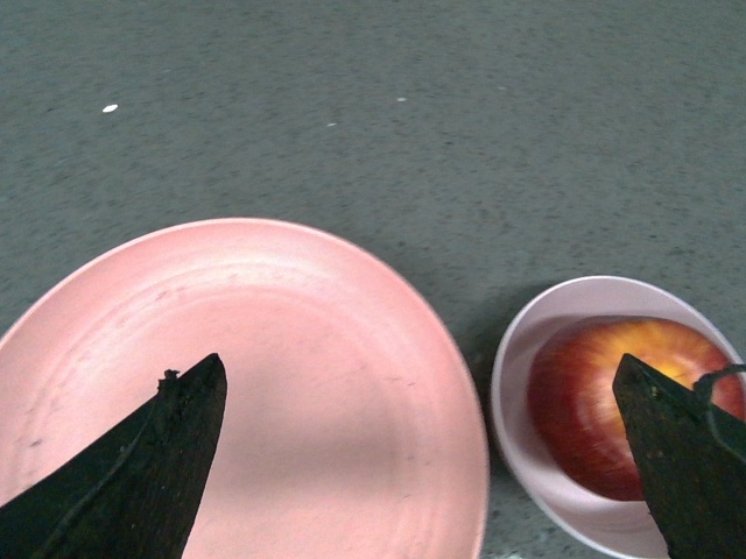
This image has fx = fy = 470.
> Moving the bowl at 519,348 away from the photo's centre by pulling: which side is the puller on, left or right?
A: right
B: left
A
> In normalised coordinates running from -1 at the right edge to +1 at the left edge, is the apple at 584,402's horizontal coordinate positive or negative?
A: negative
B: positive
A
